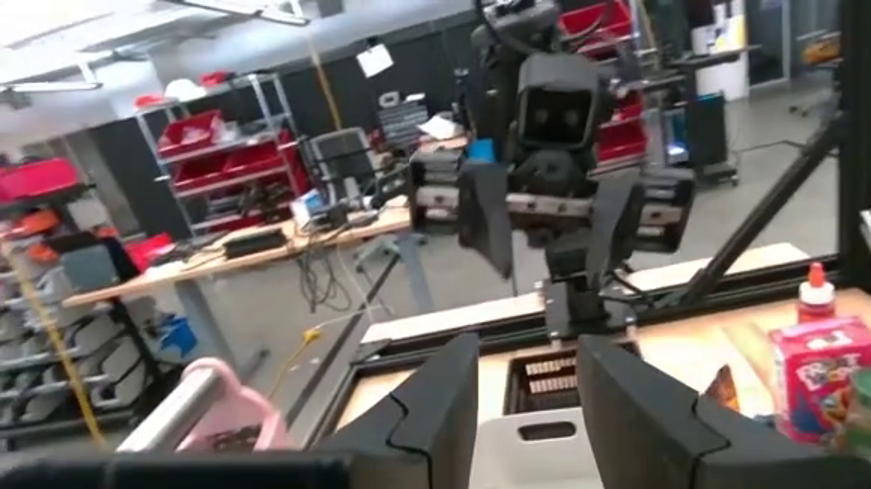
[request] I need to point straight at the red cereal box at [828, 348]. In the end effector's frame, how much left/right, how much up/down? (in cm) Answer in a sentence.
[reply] Move the gripper 24.3 cm right and 11.7 cm down.
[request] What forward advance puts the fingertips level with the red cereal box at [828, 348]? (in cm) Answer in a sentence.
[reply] That'd be 22.2 cm.
